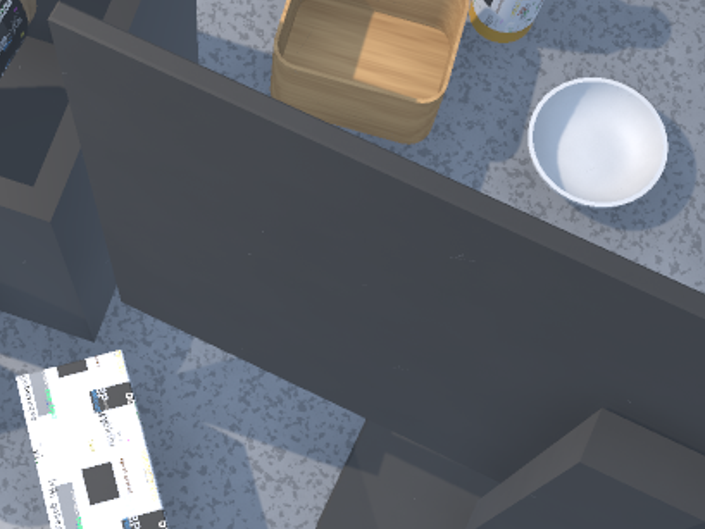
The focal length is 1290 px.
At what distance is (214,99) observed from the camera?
1.422ft

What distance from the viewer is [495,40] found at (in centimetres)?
90.3

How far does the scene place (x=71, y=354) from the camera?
0.807 m

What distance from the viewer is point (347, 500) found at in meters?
0.785

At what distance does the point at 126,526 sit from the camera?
2.246 feet

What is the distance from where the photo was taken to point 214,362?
2.671ft

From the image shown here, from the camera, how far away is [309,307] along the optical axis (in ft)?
1.954

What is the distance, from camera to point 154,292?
2.273ft
